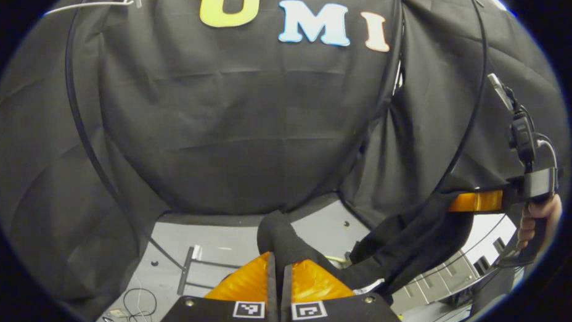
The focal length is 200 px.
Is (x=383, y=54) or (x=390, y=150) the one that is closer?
(x=383, y=54)

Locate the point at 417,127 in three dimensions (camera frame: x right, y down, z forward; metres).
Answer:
(0.783, -0.212, 0.963)

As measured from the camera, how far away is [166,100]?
2.507 feet

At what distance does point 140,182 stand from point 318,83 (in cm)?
116.5

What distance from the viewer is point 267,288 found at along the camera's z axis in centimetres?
8.2

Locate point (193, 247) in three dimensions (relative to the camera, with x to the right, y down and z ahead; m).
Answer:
(-0.547, 0.598, 0.982)

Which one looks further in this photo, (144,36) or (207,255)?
(207,255)

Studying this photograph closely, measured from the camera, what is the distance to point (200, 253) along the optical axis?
3.147 feet

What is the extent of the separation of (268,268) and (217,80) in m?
0.920

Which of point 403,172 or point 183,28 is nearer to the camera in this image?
point 183,28

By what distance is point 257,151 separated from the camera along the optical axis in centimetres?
104.7

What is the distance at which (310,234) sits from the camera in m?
1.123

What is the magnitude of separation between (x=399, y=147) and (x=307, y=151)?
62.3 centimetres

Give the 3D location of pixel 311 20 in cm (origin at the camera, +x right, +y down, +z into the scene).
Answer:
(14.3, -81.1, 75.4)

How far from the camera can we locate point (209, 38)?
0.685 metres

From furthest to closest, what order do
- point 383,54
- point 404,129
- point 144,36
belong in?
point 404,129 → point 383,54 → point 144,36

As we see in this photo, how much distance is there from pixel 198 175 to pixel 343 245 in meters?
0.962

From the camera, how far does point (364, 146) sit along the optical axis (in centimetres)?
126.9

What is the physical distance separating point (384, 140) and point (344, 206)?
0.593 meters

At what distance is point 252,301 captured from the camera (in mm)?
68

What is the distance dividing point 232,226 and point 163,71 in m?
1.087

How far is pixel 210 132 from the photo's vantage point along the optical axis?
0.918 metres

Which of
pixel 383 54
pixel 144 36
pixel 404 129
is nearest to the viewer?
pixel 144 36
